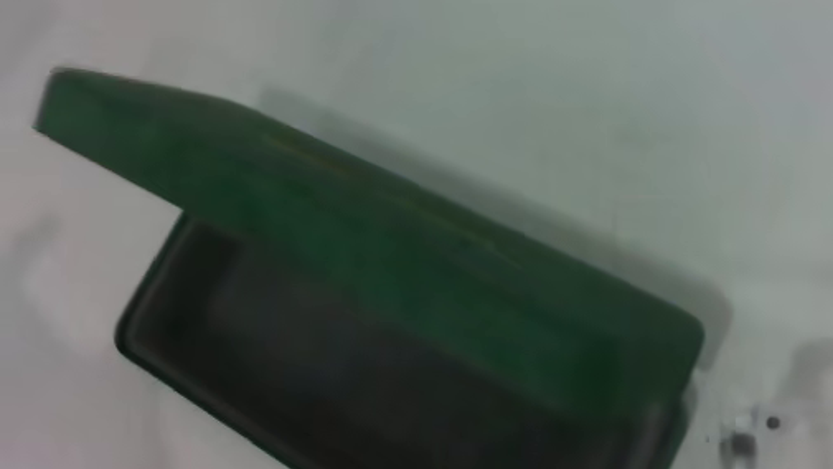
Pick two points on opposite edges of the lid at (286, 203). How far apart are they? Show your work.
Real size ≈ 16.2 cm
Endpoints: (46, 91), (681, 389)
Size in pixels = √((681 − 46)² + (389 − 91)²) = 701 px
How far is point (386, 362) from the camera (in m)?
0.270
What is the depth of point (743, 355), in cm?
24.2
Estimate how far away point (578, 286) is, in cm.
21.7
